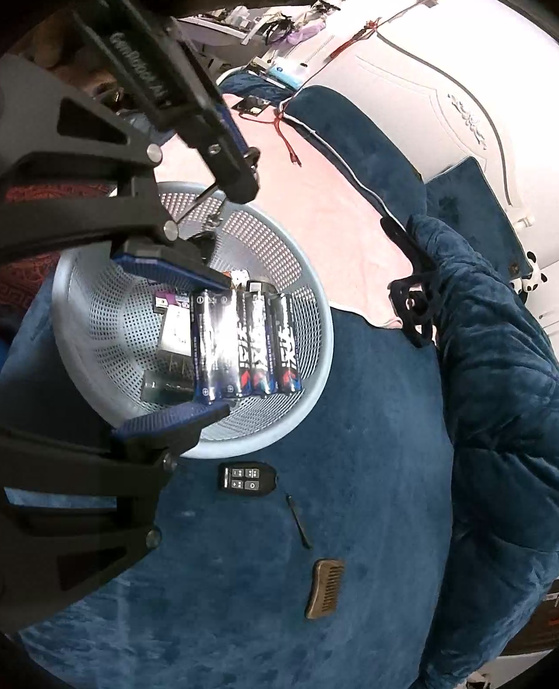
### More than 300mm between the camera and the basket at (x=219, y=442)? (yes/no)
no

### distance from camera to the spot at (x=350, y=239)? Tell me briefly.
Looks like 529mm.

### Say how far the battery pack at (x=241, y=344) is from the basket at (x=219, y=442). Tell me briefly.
94mm or so.

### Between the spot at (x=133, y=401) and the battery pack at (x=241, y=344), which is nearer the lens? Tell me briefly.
The battery pack at (x=241, y=344) is in front.

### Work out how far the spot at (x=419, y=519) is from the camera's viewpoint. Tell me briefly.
Around 383mm.

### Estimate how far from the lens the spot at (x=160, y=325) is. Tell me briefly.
It's 251mm away.

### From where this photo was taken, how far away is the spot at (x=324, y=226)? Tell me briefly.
About 479mm.

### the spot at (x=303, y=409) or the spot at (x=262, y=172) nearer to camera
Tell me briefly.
That would be the spot at (x=303, y=409).

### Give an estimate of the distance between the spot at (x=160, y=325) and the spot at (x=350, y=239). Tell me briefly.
I'd say 438mm.

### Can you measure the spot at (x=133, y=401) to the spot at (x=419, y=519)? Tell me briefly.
It's about 516mm.

